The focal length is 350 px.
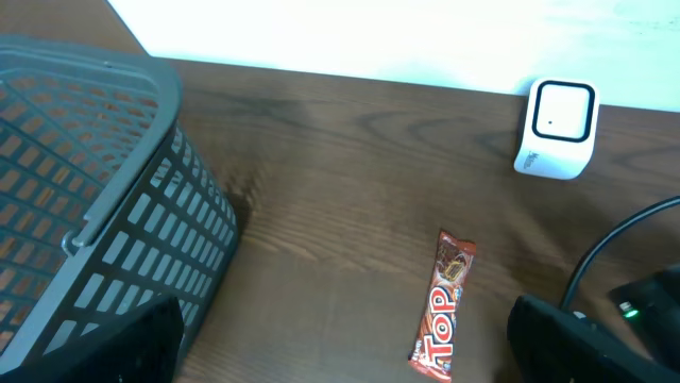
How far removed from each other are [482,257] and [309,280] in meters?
0.24

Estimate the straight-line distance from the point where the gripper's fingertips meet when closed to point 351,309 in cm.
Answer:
38.7

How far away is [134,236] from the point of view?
294 millimetres

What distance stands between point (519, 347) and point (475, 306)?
0.39 metres

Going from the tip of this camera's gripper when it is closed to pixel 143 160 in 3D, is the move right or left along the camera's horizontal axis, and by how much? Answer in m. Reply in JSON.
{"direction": "left", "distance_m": 0.151}

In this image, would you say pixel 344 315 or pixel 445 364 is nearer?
pixel 445 364

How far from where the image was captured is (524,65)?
1.755 feet

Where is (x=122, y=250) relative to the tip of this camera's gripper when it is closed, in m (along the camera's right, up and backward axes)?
(-0.183, -0.015, -0.191)

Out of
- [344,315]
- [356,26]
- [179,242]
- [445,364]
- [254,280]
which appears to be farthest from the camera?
[356,26]

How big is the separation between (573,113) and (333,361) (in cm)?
46.0

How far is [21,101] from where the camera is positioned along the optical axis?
1.338ft

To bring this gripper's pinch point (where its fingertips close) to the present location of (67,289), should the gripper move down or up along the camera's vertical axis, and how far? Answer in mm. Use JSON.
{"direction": "down", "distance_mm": 32}

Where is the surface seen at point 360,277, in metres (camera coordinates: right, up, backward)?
(0.025, -0.118, -0.480)

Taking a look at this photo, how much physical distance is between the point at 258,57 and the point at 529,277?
1.980 feet

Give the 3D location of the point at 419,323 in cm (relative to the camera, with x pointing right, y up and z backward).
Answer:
(9.8, -16.9, -44.2)

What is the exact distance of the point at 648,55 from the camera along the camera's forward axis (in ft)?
1.54

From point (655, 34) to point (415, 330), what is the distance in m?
0.49

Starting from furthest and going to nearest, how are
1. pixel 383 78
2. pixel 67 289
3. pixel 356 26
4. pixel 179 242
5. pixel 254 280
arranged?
pixel 383 78 → pixel 356 26 → pixel 254 280 → pixel 179 242 → pixel 67 289

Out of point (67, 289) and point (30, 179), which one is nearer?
point (67, 289)

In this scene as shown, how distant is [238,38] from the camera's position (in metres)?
0.65

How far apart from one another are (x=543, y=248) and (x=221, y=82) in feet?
2.09

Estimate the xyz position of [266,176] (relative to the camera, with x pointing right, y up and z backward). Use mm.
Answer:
(-127, 27, -576)

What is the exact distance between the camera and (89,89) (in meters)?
0.37

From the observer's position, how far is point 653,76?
49.2cm

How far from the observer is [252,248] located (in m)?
0.52

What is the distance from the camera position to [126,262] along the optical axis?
11.60 inches
